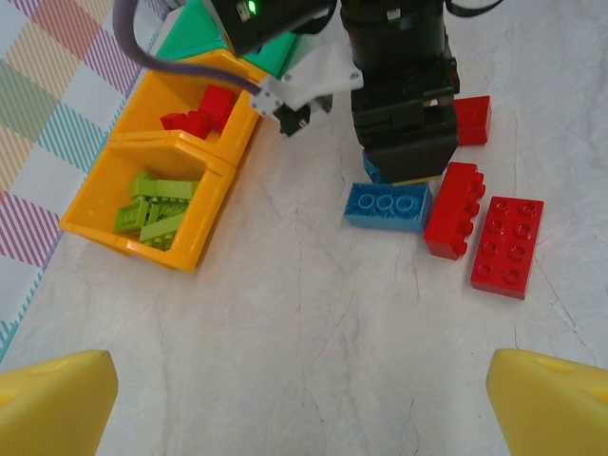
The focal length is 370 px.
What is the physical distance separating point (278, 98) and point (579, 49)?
24.6cm

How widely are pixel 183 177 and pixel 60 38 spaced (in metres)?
0.407

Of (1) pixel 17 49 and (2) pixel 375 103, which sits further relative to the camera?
(1) pixel 17 49

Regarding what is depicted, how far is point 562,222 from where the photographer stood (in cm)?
24.8

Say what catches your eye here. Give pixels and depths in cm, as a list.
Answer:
- red brick (454, 209): 25.6 cm

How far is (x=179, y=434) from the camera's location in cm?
32.2

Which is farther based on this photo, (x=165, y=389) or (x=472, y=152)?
(x=165, y=389)

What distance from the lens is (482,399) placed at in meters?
0.227

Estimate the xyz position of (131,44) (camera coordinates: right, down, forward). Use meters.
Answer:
(-0.066, -0.073, 0.146)

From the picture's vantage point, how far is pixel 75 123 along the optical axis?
636 millimetres

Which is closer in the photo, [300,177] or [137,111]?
[300,177]

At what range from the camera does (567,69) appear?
293 millimetres

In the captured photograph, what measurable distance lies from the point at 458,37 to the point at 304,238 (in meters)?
0.248

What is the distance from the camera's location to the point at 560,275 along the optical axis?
0.236 meters

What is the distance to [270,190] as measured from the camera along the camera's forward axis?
0.395m

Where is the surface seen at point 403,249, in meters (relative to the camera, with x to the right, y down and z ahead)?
(0.083, 0.016, 0.295)

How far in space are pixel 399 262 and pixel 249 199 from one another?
18.3 cm

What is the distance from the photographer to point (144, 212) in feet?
1.407
